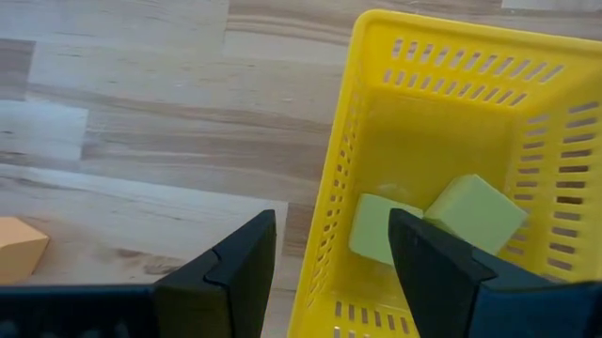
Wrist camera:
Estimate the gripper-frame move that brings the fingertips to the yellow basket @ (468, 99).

8.2 cm right, 3.2 cm up, 8.2 cm forward.

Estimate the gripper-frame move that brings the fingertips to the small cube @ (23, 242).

18.4 cm left, 5.1 cm down, 6.2 cm forward.

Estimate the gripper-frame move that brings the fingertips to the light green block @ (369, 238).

2.0 cm right, 2.9 cm down, 3.3 cm forward.

